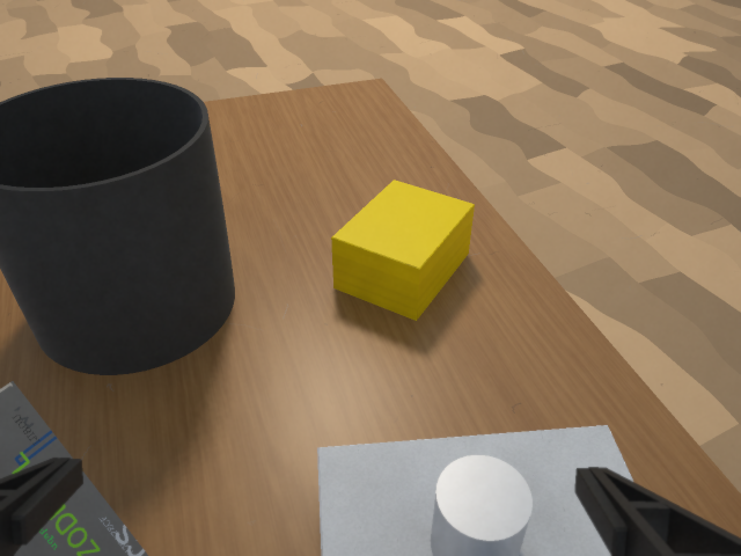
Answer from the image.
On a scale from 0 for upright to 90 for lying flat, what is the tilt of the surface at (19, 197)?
0°.
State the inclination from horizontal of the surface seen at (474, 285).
0°.
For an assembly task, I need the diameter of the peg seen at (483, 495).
2 centimetres.
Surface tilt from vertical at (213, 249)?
1°.
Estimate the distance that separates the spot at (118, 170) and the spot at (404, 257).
13 centimetres.
